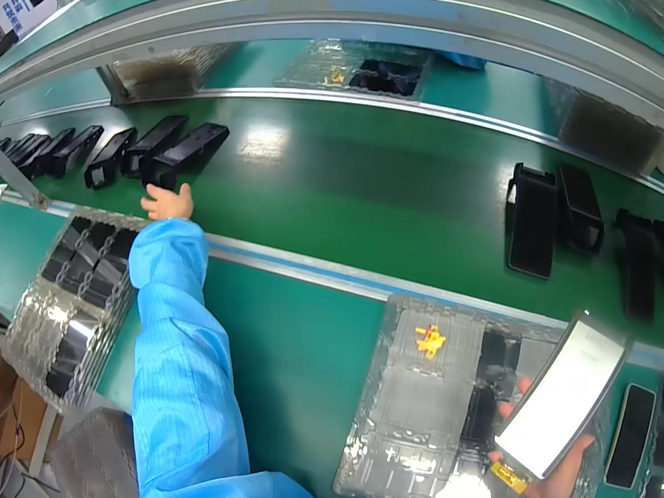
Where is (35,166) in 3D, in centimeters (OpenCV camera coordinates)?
(-96.2, -30.2, 80.6)

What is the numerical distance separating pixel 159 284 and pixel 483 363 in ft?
1.389

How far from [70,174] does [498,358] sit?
1.103 metres

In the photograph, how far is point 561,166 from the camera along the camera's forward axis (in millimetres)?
615

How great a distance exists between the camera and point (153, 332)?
0.327 m

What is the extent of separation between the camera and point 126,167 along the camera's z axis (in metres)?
0.694

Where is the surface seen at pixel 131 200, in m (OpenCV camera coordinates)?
(-0.454, -0.119, 0.692)

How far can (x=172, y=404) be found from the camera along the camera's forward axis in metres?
0.268

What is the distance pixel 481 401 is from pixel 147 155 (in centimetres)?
79.2

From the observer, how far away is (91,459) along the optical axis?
57.6cm

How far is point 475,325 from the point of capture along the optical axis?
44.4cm

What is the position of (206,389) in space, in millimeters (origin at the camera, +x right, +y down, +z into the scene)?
(-117, 132, 292)

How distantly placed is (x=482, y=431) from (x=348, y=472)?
0.177 metres

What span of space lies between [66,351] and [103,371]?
2.076ft

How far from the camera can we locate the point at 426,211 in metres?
1.054

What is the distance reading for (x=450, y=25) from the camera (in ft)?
0.654

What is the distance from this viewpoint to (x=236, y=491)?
0.677 feet

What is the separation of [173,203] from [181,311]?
23.8 cm
